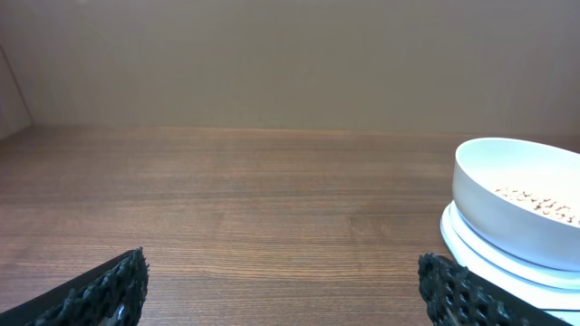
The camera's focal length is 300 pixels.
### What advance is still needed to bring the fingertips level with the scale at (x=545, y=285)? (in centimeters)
11.8 cm.

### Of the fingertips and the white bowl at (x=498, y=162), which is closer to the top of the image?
The white bowl at (x=498, y=162).

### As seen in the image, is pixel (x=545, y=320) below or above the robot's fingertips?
Below.

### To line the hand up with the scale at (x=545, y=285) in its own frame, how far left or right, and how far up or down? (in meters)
Right: 0.230 m, down: 0.143 m.

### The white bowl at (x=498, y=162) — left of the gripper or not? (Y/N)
N.

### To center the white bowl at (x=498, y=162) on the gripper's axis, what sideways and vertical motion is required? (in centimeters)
Right: 25.6 cm, down: 8.5 cm.

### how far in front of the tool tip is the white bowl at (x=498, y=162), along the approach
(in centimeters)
25.3 cm.

